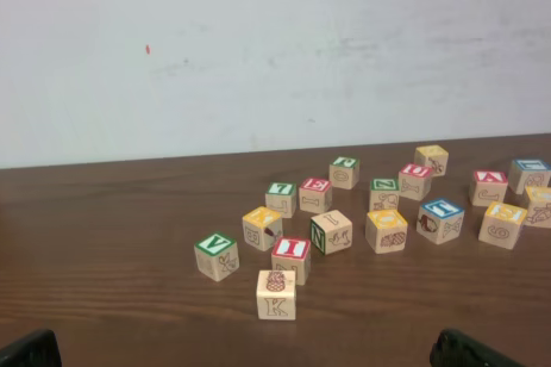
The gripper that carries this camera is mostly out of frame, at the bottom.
In the pointing direction, the distance still to close between the jaws and the block seen at [275, 292] is seven inches.
Relative to the jaws, the side-to-side position of the block seen at [275, 292] is one inch to the right.
